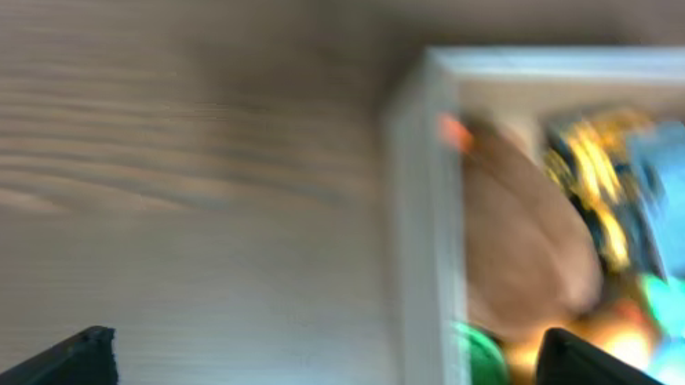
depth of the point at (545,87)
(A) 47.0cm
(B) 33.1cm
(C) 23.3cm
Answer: (C) 23.3cm
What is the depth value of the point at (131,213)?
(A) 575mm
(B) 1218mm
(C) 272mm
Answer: (C) 272mm
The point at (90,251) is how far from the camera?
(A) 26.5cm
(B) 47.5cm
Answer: (A) 26.5cm
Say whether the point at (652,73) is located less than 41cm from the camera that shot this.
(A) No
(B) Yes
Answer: (B) Yes
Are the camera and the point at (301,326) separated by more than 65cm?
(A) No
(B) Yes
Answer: (A) No
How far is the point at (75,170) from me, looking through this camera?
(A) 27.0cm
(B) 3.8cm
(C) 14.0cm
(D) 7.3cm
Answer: (A) 27.0cm
